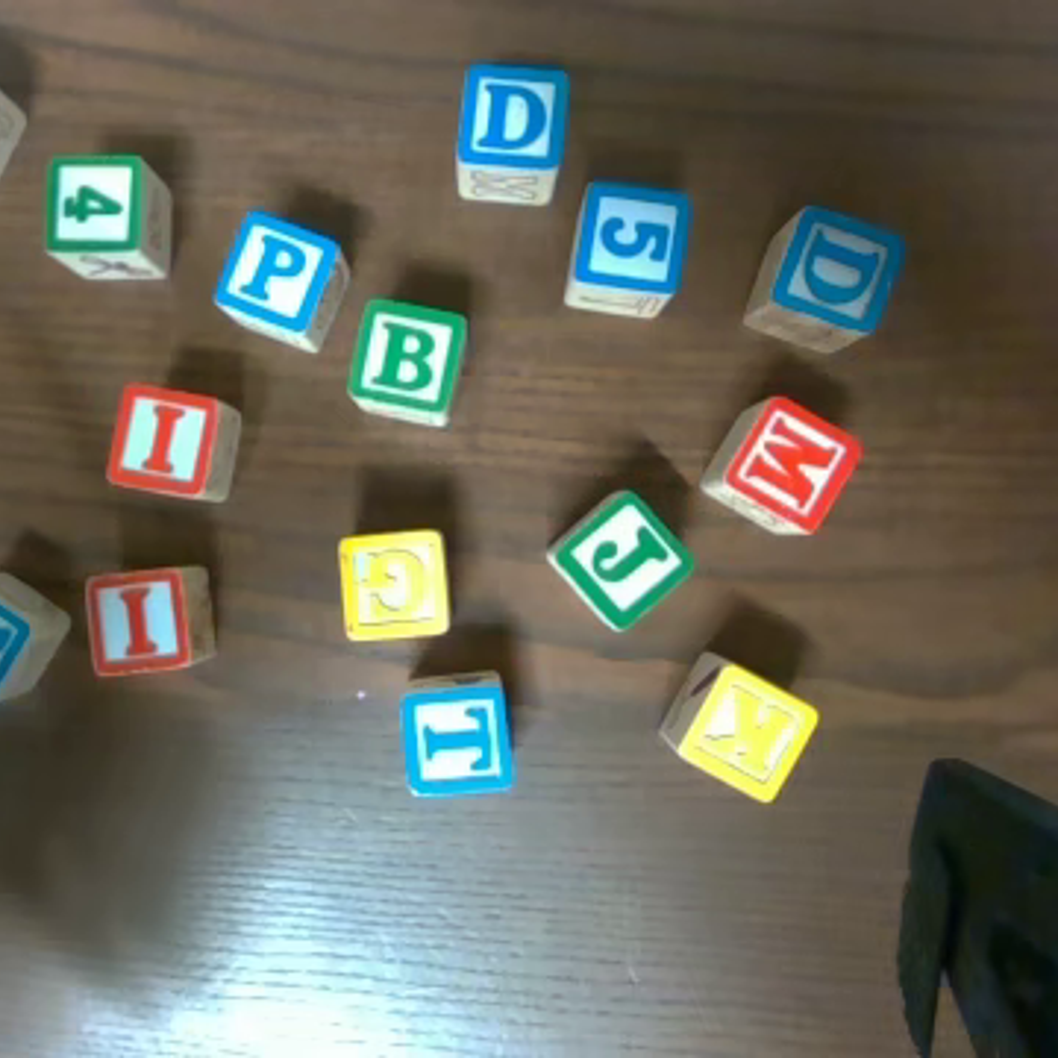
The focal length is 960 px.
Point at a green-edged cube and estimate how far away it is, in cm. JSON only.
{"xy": [409, 351], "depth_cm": 27.9}
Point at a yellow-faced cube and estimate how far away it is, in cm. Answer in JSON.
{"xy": [395, 601], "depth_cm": 27.8}
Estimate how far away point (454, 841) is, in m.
0.305
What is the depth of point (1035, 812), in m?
0.080
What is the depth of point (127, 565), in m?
0.316
